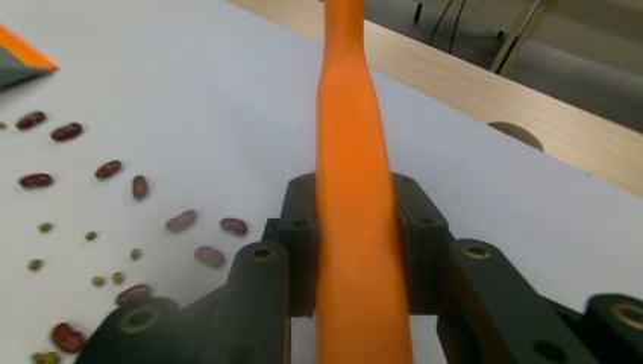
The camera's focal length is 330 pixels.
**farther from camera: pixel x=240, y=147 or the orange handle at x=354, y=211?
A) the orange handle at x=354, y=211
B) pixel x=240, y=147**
B)

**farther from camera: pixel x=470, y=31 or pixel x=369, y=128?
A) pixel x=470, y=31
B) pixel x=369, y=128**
A)

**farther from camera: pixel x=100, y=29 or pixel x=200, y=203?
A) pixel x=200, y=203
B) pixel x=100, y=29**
B)

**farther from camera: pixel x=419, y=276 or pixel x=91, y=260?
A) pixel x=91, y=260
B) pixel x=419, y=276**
A)

